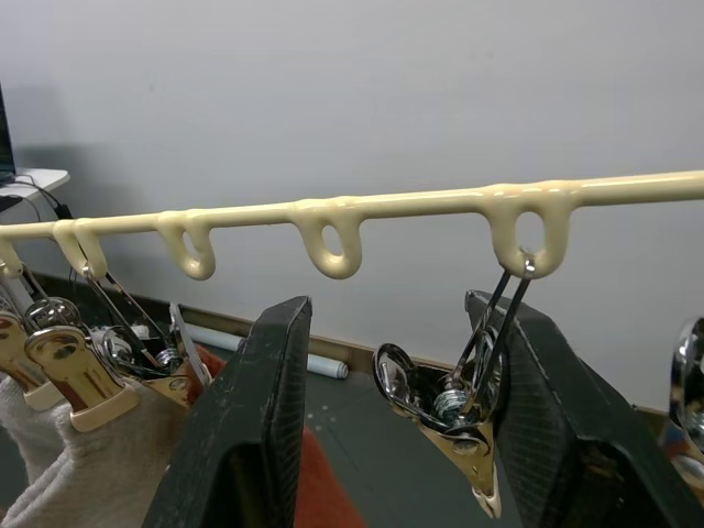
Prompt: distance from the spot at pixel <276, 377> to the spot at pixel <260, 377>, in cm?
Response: I get 0.3 centimeters.

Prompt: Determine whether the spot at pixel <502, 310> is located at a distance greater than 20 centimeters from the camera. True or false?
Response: False

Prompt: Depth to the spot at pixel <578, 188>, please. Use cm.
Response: Depth: 8.0 centimeters.

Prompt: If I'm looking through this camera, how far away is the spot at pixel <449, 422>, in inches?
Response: 3.7 inches from the camera.

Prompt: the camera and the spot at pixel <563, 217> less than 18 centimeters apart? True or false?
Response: True

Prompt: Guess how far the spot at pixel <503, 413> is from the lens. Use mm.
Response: The spot at pixel <503, 413> sits about 81 millimeters away.

